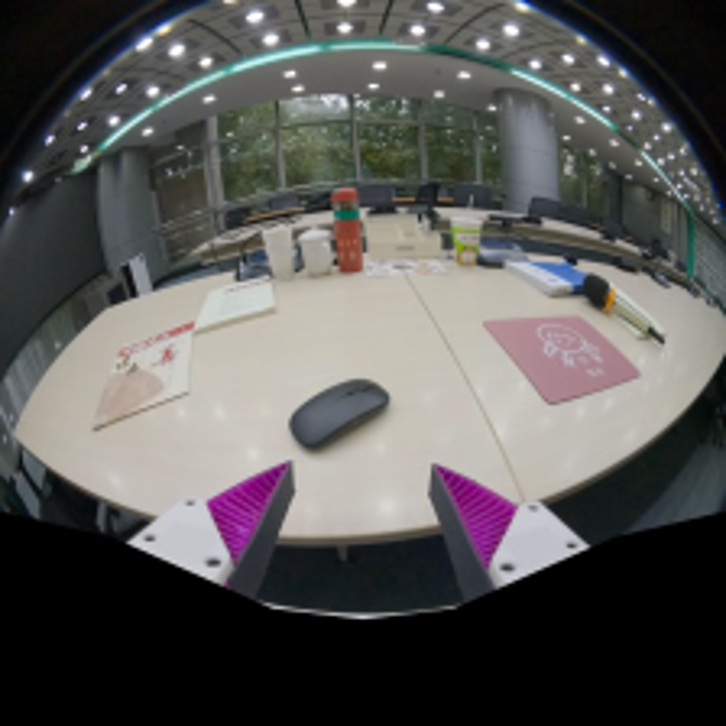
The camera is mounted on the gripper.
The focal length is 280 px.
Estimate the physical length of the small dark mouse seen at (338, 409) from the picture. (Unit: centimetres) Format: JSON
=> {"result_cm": 10.2}
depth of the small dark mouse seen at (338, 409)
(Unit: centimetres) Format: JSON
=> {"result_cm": 28.1}
